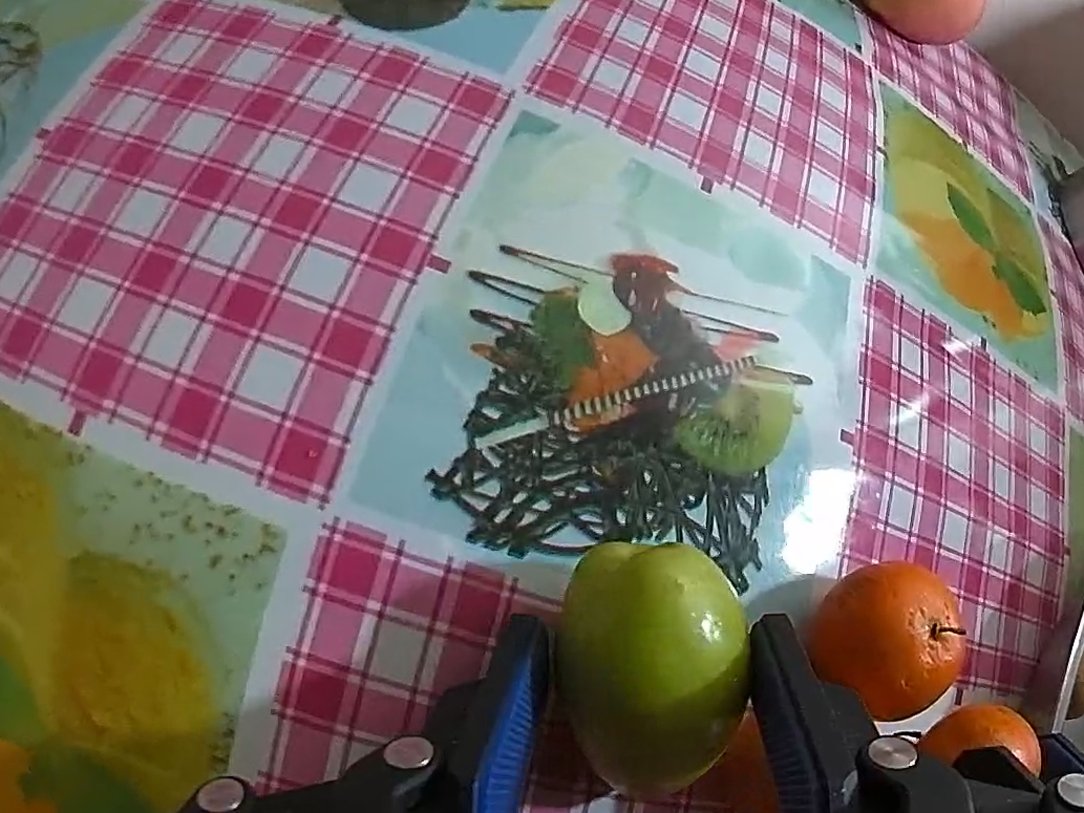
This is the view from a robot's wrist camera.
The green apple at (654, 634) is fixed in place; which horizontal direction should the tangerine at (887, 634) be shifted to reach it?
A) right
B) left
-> B)
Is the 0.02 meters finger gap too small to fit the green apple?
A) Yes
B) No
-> A)
